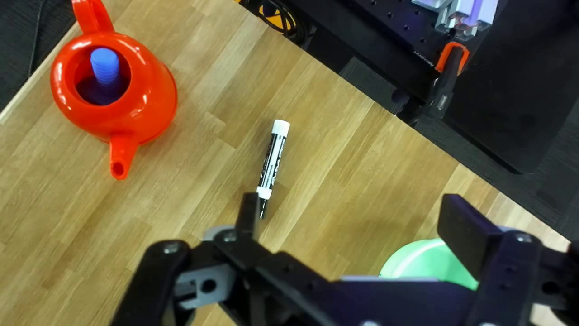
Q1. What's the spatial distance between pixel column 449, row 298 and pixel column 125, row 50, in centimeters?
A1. 31.8

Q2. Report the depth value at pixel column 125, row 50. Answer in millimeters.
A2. 301

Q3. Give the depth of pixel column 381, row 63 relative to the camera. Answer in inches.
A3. 16.3

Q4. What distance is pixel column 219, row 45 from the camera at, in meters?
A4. 0.399

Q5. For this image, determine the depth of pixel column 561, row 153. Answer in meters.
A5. 1.284

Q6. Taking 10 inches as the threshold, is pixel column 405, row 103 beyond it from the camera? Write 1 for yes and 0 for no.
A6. 1

